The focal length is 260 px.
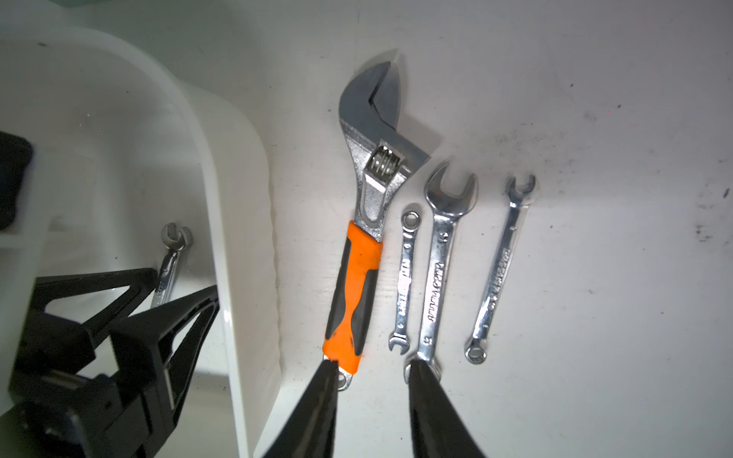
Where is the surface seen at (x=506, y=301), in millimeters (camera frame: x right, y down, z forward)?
(89, 44, 165)

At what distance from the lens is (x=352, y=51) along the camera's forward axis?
13.8 centimetres

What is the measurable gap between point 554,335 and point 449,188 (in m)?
0.12

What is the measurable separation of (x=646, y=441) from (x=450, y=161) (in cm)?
23.1

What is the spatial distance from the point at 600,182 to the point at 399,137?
11.2 centimetres

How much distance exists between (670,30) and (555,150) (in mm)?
65

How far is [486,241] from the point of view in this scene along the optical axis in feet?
0.51

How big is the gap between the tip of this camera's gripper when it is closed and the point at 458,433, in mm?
40

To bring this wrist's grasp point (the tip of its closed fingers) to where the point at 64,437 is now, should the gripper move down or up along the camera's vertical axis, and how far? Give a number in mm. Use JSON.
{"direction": "down", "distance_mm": 22}

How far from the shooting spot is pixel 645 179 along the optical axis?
137 mm

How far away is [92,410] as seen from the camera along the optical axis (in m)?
0.10

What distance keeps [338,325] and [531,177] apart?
0.459 feet

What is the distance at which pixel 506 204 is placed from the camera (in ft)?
0.49

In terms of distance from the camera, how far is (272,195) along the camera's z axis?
166mm

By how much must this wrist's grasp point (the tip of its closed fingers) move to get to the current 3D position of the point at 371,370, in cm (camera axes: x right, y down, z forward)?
(0.2, 4.9, 9.7)

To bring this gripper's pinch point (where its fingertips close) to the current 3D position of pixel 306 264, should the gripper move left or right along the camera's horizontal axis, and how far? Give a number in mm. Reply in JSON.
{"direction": "left", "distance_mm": 42}

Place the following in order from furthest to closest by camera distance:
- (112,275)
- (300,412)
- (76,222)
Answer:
(76,222) → (112,275) → (300,412)

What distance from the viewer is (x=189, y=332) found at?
14.6cm

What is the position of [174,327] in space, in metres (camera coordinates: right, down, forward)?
(-0.096, 0.047, 0.128)

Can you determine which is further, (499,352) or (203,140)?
(499,352)

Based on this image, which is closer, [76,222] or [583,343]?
[583,343]

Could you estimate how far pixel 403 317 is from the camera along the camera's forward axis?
0.17 meters

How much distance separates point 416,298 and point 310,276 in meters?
0.07

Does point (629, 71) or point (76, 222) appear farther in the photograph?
point (76, 222)

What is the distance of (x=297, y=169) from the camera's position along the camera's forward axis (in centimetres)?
15.9

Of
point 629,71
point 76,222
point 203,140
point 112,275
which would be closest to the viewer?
point 203,140

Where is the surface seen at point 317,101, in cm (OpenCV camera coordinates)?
(-2.9, -6.8, 14.7)
